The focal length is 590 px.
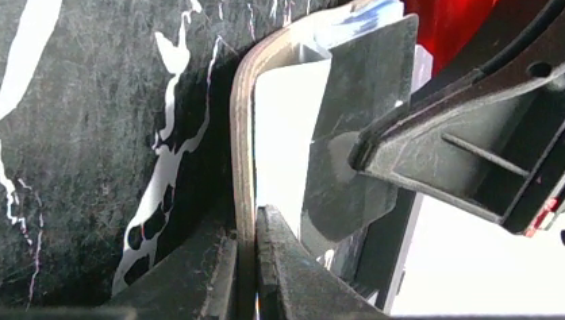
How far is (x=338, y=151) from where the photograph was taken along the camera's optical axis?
0.648 feet

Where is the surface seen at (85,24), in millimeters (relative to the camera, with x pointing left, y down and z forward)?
(28, -20, 83)

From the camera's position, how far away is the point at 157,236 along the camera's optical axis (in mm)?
122

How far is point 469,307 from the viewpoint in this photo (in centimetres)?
85.5

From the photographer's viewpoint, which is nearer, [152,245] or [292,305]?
[292,305]

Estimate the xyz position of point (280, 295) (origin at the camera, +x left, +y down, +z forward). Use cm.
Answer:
(0.0, 1.9, 8.5)

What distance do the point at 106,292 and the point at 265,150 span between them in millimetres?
61

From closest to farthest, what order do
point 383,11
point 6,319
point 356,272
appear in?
point 6,319 → point 383,11 → point 356,272

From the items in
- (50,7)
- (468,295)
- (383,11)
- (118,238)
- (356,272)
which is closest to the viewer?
(50,7)

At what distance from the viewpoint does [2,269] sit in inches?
3.17

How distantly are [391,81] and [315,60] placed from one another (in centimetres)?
5.1

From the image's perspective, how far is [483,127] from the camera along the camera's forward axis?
23.5 centimetres

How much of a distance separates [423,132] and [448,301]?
2.324 ft

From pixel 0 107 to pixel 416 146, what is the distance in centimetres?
17.0

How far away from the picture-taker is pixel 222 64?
12.8 centimetres

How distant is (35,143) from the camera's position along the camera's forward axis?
0.080 m

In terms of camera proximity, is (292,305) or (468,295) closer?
(292,305)

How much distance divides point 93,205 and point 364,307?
4.8 centimetres

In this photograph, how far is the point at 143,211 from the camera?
0.373ft

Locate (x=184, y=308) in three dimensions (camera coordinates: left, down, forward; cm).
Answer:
(1.4, 2.0, 8.0)

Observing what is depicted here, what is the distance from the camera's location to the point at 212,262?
0.099 m

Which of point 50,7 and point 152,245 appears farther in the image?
point 152,245

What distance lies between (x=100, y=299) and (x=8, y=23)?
5.7cm
